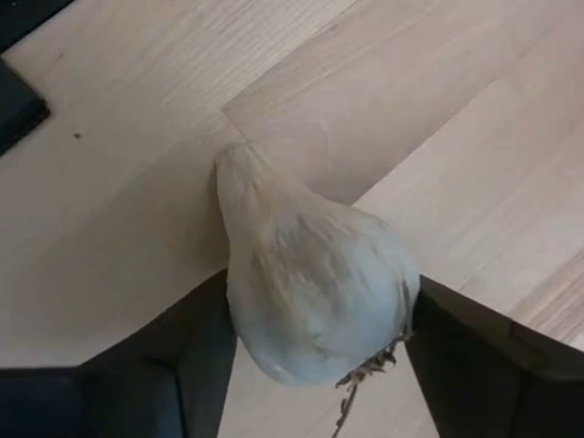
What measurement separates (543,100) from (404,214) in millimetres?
64

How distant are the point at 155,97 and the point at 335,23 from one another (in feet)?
0.19

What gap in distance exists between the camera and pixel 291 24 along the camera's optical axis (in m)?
0.12

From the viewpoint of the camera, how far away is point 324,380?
8.7cm

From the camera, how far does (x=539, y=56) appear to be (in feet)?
0.44

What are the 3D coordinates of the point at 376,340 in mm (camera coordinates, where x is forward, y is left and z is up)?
(87, -19, -27)

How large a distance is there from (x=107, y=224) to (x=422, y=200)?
97 mm

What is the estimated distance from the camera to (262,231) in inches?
3.58

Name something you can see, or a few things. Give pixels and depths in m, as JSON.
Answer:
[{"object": "whitish garlic bulb", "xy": [312, 286], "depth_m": 0.085}]

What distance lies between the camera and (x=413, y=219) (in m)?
0.13

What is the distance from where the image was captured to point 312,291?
0.09 m

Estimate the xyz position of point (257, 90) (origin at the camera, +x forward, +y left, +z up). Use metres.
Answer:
(0.117, 0.010, 0.038)

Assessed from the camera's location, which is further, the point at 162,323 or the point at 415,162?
the point at 415,162

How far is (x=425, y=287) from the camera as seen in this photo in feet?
0.31

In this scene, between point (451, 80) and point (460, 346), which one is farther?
point (451, 80)

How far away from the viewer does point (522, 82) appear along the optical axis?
134 millimetres

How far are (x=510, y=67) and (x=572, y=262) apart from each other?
7.3 centimetres

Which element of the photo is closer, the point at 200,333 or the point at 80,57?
the point at 200,333
